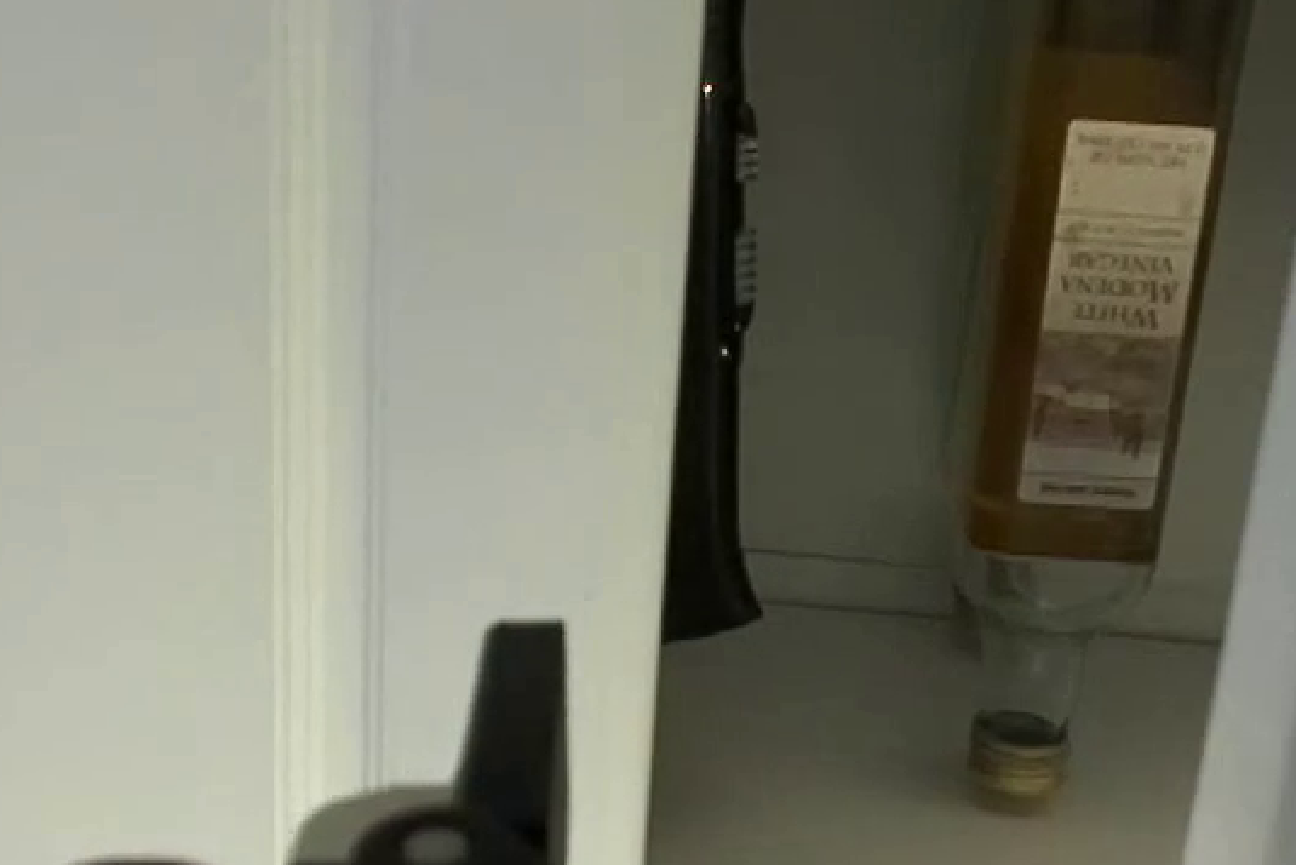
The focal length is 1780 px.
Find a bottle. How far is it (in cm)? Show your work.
Position in the image: (1100, 231)
Endpoints: (981, 368), (1182, 401)
Apparent size = √((1182 - 981)² + (401 - 368)²) = 204 px
Real size ≈ 5.7 cm
Distance from the camera = focal length × real size / apparent size = 1780 × 5.7 / 204 = 49.7 cm
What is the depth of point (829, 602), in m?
0.701
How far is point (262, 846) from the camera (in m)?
0.430
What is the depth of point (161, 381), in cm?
39.4
